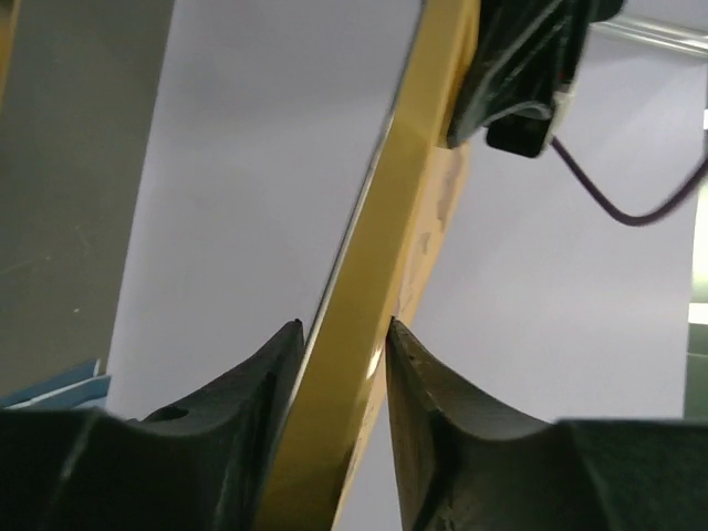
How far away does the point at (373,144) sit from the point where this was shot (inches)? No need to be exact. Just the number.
27

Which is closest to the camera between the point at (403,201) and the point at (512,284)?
point at (403,201)

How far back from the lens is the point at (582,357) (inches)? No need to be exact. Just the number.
28

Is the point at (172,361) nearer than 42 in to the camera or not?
Yes.

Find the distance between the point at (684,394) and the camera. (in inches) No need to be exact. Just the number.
29

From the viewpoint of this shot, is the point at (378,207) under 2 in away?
No.

